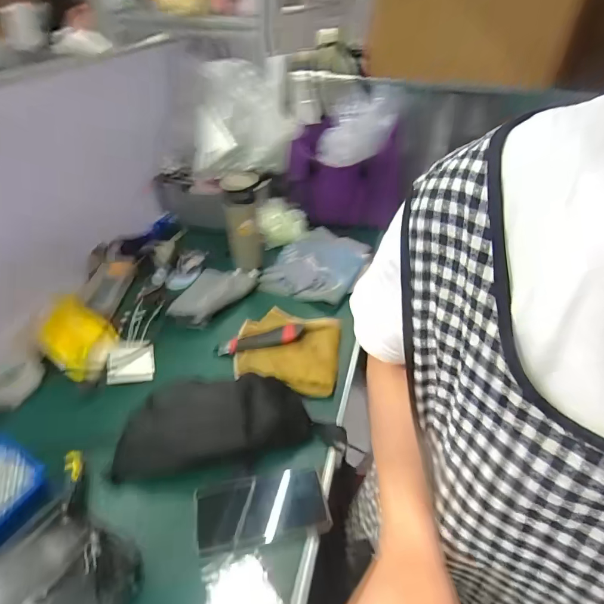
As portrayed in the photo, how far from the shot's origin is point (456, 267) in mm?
238

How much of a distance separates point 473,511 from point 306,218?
791mm

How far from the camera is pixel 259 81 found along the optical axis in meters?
0.881

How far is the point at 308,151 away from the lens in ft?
2.967

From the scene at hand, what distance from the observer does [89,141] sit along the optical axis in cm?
91.0

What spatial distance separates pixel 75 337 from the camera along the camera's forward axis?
0.655 meters

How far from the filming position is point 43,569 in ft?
1.089

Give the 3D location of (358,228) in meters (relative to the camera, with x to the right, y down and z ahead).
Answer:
(0.148, -0.194, 1.006)

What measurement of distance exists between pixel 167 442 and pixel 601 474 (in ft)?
1.442

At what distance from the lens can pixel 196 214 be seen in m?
1.060

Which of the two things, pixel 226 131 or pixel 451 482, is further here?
pixel 226 131

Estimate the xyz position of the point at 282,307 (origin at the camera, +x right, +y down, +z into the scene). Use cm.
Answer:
(-4.1, 1.2, 78.1)

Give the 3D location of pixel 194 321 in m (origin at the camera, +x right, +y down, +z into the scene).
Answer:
(-0.210, 0.038, 0.747)

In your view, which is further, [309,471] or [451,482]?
[309,471]

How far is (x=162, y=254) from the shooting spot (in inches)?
36.17

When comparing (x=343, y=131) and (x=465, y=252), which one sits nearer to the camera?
(x=465, y=252)

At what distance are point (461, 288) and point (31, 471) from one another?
1.817ft

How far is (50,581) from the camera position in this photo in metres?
0.327

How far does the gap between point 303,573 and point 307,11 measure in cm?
214.6

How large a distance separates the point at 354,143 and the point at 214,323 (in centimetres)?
52.8

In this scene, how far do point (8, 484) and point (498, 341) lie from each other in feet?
1.893

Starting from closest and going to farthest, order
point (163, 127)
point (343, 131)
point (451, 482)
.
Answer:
1. point (451, 482)
2. point (343, 131)
3. point (163, 127)

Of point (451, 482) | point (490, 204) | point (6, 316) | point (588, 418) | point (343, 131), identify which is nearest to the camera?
point (588, 418)
